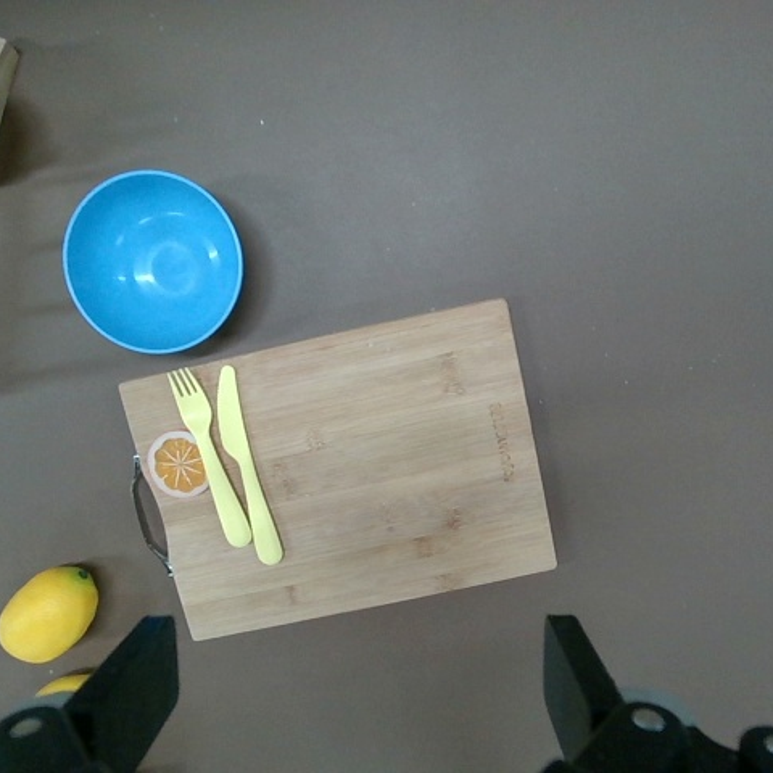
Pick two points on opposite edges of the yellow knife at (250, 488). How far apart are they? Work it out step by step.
Actual size ≈ 16.4 cm
Opposite edges: (220, 377), (271, 564)
Apparent size = √((271 − 220)² + (564 − 377)²) = 194 px
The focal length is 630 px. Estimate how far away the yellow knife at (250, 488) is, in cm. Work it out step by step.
Distance from the camera = focal length × actual size ÷ apparent size = 630 × 16.4 ÷ 194 = 53.3 cm
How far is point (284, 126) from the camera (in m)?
0.502
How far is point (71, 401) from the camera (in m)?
0.531
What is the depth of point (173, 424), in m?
0.517
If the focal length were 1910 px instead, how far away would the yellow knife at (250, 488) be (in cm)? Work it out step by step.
Distance from the camera = focal length × actual size ÷ apparent size = 1910 × 16.4 ÷ 194 = 161.5 cm
